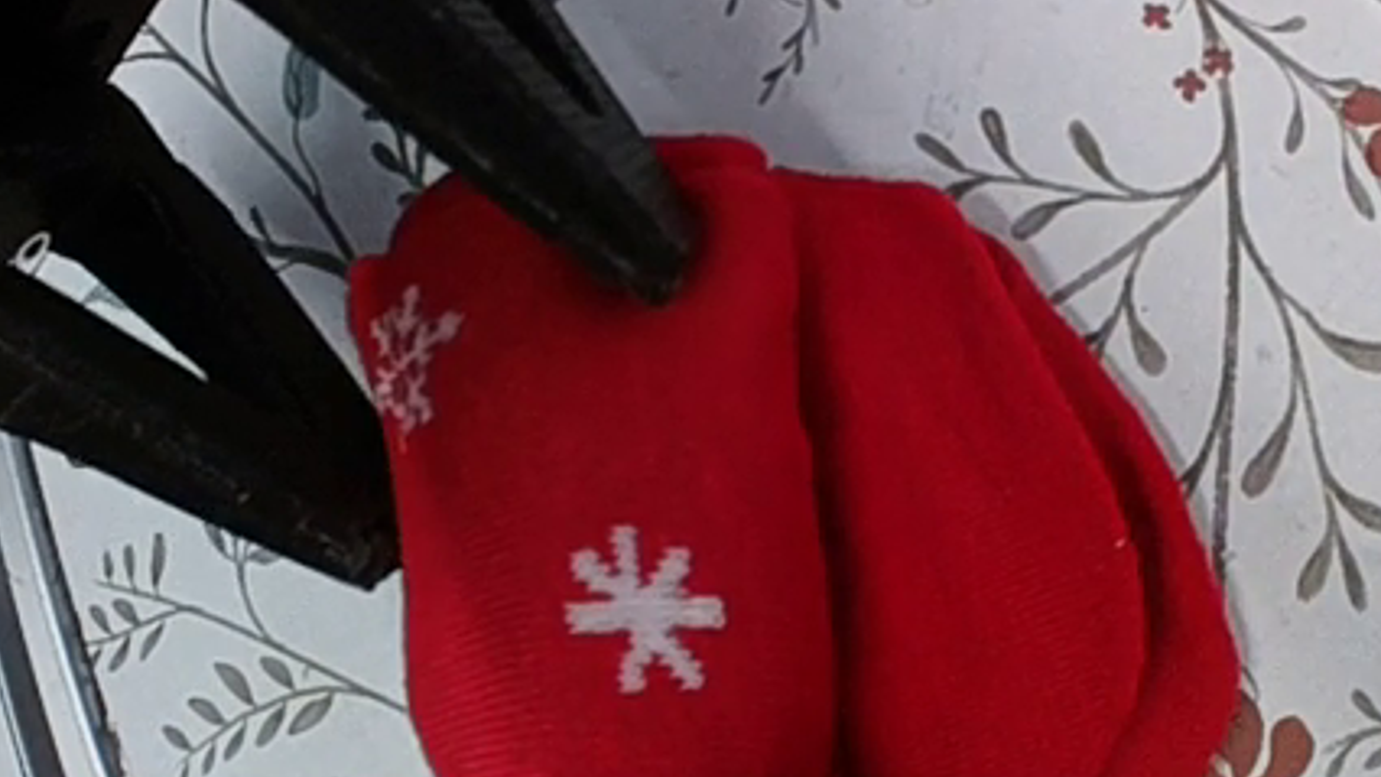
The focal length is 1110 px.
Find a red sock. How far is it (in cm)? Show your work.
Location: (602, 447)
Opposite edges: (410, 647), (825, 585)
Size in pixels = sqrt((825 - 410)^2 + (647 - 585)^2) = 420 px
Actual size ≈ 3.4 cm
Distance = focal length * actual size / size in pixels = 1110 * 3.4 / 420 = 9.0 cm
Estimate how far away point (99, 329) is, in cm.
9.7
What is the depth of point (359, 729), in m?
0.13
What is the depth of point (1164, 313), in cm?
10.8
